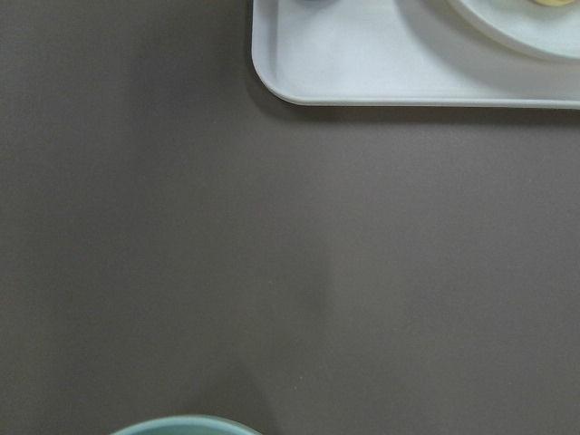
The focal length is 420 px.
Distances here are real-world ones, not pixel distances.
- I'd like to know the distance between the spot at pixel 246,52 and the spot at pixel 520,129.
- 182 millimeters.
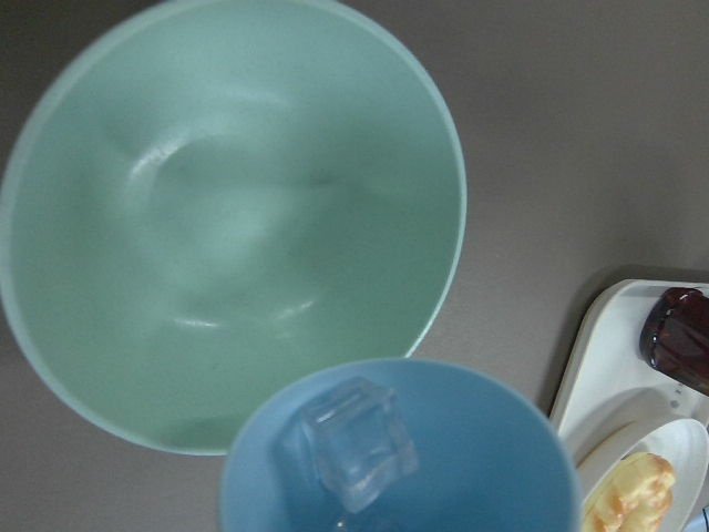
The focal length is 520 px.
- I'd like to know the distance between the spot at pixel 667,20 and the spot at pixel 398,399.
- 261 millimeters.
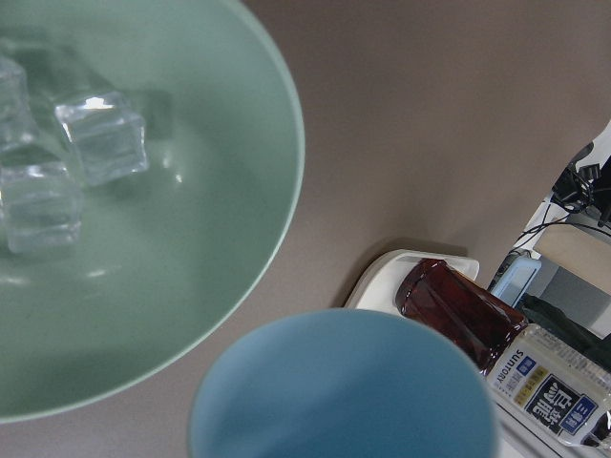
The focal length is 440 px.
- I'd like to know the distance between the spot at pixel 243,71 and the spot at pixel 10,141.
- 80 millimeters.
